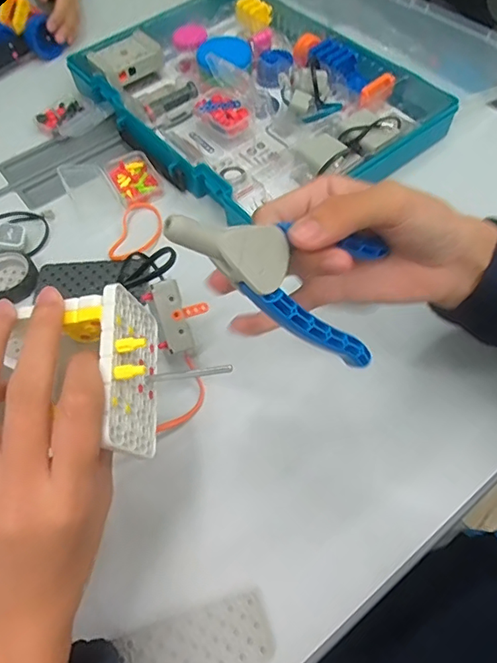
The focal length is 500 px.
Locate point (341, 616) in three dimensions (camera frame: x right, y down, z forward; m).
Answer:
(0.058, 0.178, 0.318)

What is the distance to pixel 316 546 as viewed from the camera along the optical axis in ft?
1.123

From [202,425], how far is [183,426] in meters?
0.014

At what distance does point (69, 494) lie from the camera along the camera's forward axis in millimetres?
195

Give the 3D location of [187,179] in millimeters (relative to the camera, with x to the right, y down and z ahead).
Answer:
(-59, -146, 475)

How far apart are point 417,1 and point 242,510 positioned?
74.5cm

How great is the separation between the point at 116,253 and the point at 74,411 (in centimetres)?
28.8

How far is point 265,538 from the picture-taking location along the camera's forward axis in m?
0.341

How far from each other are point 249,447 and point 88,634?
0.501ft

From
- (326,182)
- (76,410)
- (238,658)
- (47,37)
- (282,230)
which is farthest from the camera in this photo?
(47,37)

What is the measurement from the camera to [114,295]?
22.9cm

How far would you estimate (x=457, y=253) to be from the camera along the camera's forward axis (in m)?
0.271

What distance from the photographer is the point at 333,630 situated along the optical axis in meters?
0.313

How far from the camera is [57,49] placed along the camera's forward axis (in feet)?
2.070

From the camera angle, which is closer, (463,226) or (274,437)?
(463,226)

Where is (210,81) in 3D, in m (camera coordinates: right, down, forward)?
(-0.043, -0.278, 0.545)

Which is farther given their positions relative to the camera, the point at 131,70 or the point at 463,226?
the point at 131,70

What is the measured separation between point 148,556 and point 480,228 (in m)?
0.287

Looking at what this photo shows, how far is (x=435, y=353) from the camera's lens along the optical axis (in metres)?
0.398

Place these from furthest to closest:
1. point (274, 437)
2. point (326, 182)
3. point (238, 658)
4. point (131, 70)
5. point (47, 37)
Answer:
point (47, 37), point (131, 70), point (274, 437), point (238, 658), point (326, 182)

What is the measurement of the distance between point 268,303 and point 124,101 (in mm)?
396

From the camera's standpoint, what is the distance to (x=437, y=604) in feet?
1.236

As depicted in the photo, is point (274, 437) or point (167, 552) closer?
point (167, 552)
